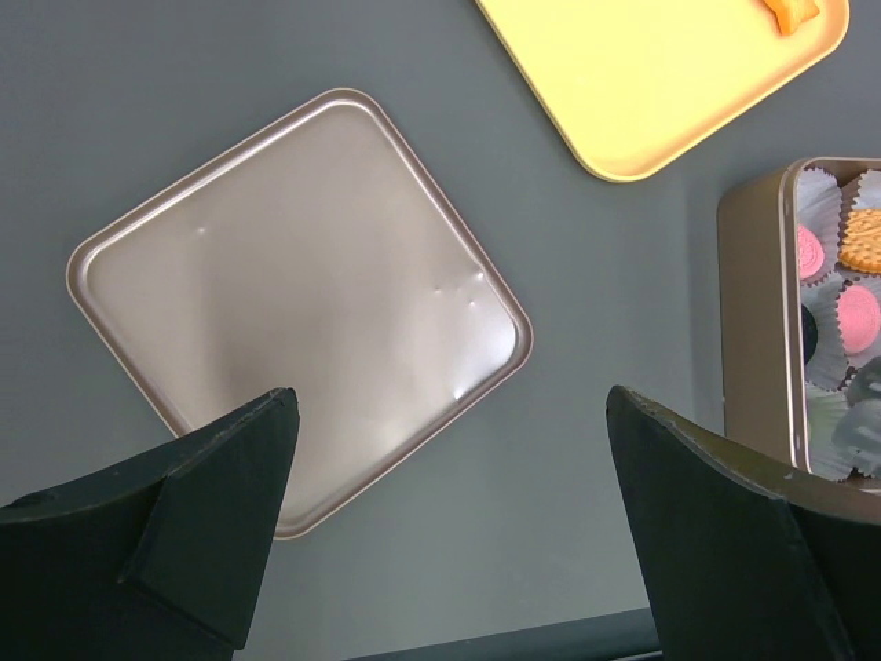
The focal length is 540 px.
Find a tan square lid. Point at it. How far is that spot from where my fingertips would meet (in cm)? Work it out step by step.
Where the fingertips would meet: at (451, 400), depth ≈ 14.9 cm
Tan square lid: at (296, 303), depth ≈ 29.4 cm
Forward = object depth - fingertip depth = 29.4 - 14.9 = 14.5 cm
Right of the fingertips ≈ -8.3 cm
Down from the fingertips ≈ -3.4 cm
Distance = √(forward² + right² + down²) = √(14.5² + (-8.3)² + (-3.4)²) = 17.0 cm
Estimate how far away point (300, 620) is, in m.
0.291
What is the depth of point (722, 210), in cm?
33.6
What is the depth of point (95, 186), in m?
0.278
